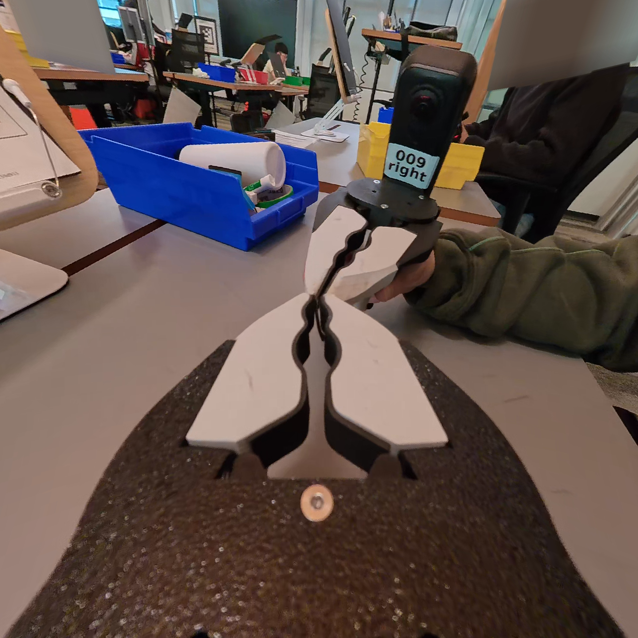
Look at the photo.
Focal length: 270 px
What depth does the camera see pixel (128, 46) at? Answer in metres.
3.708

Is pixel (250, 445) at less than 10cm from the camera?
yes

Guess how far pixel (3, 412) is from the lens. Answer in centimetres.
18.9

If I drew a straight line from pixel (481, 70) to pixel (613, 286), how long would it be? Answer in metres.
3.608

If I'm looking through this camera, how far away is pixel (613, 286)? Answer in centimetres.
25.2

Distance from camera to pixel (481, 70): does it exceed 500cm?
no

